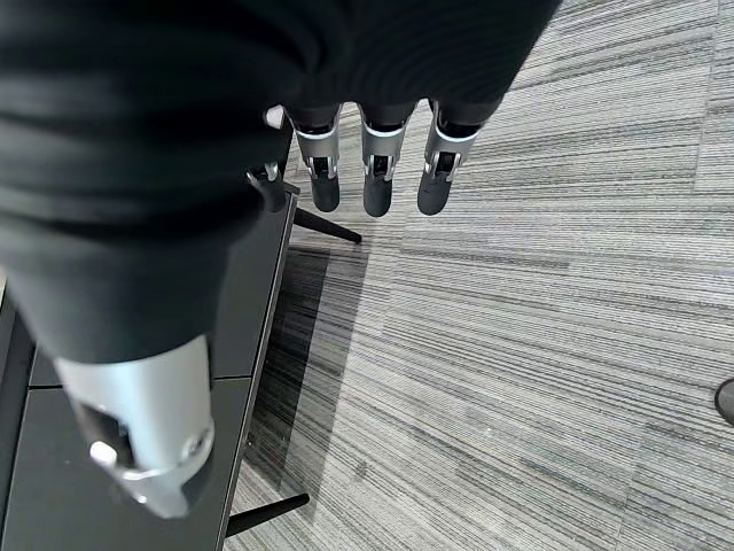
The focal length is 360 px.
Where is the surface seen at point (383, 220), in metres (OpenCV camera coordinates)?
(0.085, -0.175, 0.868)

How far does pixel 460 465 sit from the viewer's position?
662 mm

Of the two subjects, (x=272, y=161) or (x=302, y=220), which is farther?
(x=302, y=220)

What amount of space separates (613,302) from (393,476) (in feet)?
1.71

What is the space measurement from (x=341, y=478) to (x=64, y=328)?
0.90 meters

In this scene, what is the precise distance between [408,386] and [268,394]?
20.07 inches

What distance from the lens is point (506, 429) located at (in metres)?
0.61

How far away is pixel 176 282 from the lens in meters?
0.07

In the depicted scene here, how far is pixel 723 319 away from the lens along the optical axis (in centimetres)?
44.9

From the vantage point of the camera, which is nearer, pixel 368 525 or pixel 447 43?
pixel 447 43

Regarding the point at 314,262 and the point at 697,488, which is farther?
the point at 314,262

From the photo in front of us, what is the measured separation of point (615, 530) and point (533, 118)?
26.12 inches

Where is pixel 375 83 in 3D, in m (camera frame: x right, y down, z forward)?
(0.006, -0.047, 0.080)

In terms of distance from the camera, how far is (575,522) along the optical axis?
531mm

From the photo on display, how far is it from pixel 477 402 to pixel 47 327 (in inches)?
26.83

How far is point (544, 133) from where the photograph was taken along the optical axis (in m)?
0.64

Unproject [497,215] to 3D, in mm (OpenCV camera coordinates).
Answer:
(278, -146, 675)

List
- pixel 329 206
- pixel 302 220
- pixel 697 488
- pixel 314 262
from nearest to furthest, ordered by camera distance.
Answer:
1. pixel 329 206
2. pixel 697 488
3. pixel 302 220
4. pixel 314 262

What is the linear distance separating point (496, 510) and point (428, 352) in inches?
11.32

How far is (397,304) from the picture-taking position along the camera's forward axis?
2.639 ft

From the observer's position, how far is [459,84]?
8.4 centimetres

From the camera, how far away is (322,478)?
0.89 meters

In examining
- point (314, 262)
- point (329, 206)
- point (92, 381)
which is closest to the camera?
point (92, 381)
